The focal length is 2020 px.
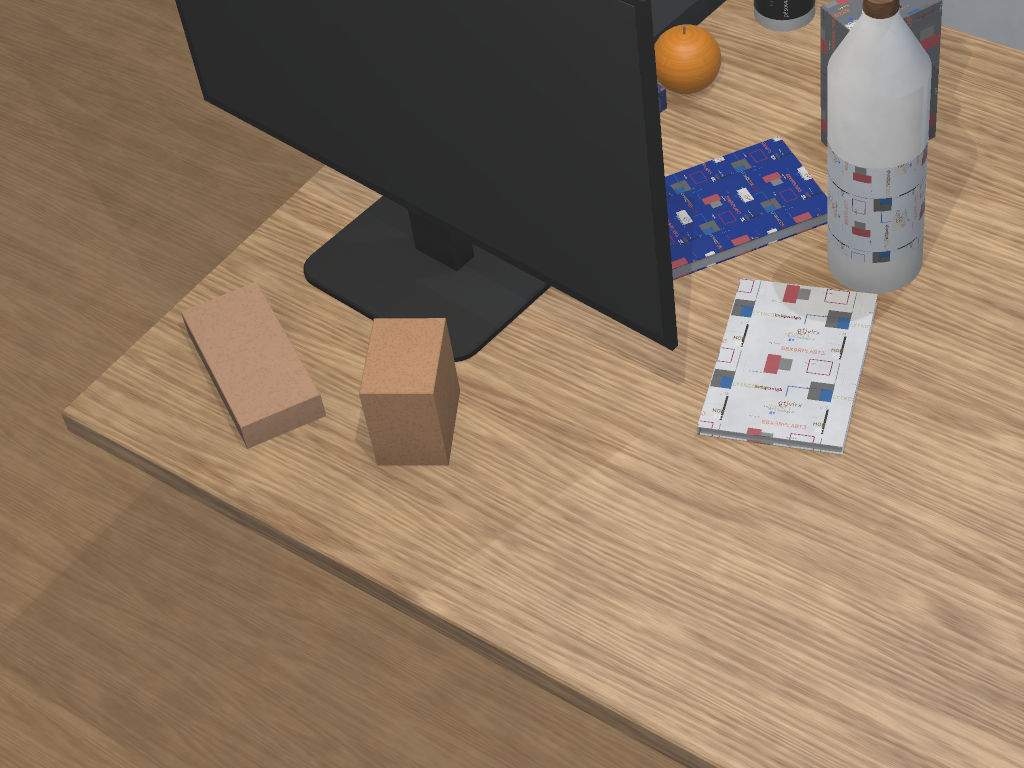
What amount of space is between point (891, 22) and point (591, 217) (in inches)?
11.69

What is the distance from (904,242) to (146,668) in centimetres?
129.1

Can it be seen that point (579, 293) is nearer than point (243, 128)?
Yes

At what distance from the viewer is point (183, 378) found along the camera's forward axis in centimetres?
190.5

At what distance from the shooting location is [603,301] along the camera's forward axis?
1777mm

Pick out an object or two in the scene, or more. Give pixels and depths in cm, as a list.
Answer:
- monitor (464, 149): 177.6 cm
- box (410, 392): 172.7 cm

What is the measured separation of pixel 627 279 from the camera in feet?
5.67

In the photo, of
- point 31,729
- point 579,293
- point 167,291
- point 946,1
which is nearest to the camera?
point 579,293

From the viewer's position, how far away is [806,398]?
178.5cm

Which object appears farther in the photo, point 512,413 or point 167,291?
point 167,291

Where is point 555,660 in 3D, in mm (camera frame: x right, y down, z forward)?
(35, 225, 1642)

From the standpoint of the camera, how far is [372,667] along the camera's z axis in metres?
2.63

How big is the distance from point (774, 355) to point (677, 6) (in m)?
0.50

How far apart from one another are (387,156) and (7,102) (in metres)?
1.84

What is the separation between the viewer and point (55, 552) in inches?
111.36

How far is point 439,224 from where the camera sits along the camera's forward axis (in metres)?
1.89

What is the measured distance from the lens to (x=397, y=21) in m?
1.72

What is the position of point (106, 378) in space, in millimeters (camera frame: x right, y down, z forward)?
(-385, -5, 1917)
